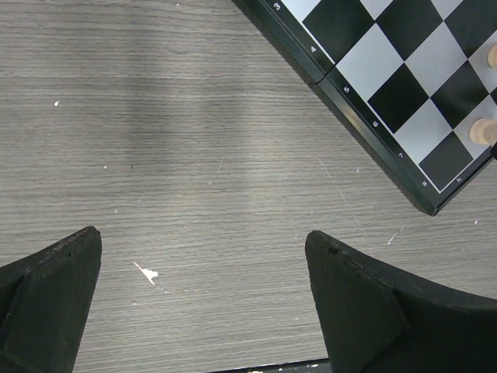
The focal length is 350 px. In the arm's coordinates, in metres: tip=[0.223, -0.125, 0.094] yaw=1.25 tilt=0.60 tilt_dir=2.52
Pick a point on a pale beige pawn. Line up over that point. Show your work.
Pale beige pawn: at (490, 131)
Spot straight below the gripper: (178, 184)
Gap right in the picture ≈ 0.200 m
Gap up in the picture ≈ 0.034 m
Picture right, in the arm's axes = (cos(yaw), sin(yaw)) = (cos(1.25), sin(1.25)) = (0.315, 0.949)
Picture up, in the arm's axes = (-sin(yaw), cos(yaw)) = (-0.949, 0.315)
Move = gap right * picture right + gap up * picture up = 0.200 * (0.315, 0.949) + 0.034 * (-0.949, 0.315) = (0.031, 0.201) m
New position = tip + move = (0.223, -0.125) + (0.031, 0.201) = (0.254, 0.076) m
Length of the move = sqrt(0.031^2 + 0.201^2) = 0.203 m
Lined up already (within 0.02 m)? 0.203 >= 0.02, so no
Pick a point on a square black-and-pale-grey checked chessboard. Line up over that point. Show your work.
Square black-and-pale-grey checked chessboard: at (389, 55)
Spot straight below the gripper: (178, 184)
Gap right in the picture ≈ 0.125 m
Gap up in the picture ≈ 0.080 m
Picture right, in the arm's axes = (cos(yaw), sin(yaw)) = (cos(1.25), sin(1.25)) = (0.315, 0.949)
Picture up, in the arm's axes = (-sin(yaw), cos(yaw)) = (-0.949, 0.315)
Move = gap right * picture right + gap up * picture up = 0.125 * (0.315, 0.949) + 0.080 * (-0.949, 0.315) = (-0.037, 0.144) m
New position = tip + move = (0.223, -0.125) + (-0.037, 0.144) = (0.186, 0.019) m
Length of the move = sqrt((-0.037)^2 + 0.144^2) = 0.149 m
Lined up already (within 0.02 m)? 0.149 >= 0.02, so no
